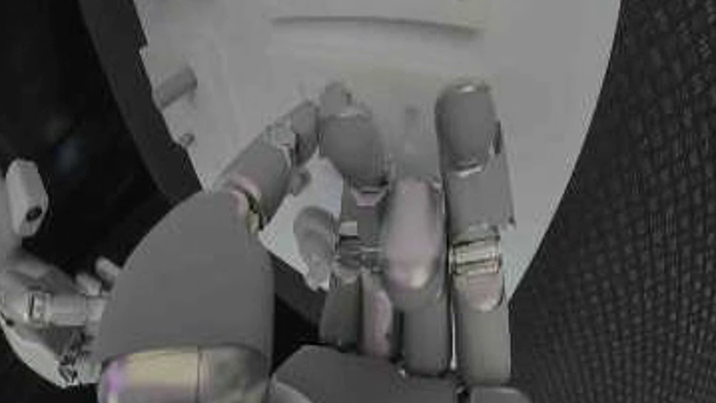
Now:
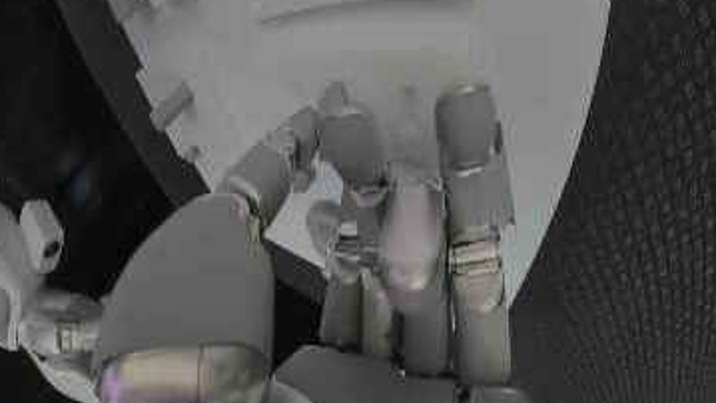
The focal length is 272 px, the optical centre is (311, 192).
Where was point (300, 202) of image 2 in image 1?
[293, 204]
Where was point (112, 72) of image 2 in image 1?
[115, 45]
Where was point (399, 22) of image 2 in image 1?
[410, 44]
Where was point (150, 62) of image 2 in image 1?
[156, 41]
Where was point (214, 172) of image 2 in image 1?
[208, 162]
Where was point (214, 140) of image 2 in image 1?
[211, 129]
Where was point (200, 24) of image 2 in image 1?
[213, 12]
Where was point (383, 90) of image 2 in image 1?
[387, 106]
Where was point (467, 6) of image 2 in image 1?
[475, 40]
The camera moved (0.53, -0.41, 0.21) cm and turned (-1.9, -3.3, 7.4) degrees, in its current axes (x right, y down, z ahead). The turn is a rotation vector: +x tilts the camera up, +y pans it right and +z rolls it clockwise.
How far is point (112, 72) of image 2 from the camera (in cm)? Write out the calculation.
Match in image 1: (115, 45)
Lens distortion: too large to triangulate
Estimated depth ~ 31.5 cm
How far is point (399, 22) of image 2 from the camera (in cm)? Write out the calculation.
Match in image 1: (410, 44)
Lens distortion: too large to triangulate
Estimated depth ~ 10.2 cm
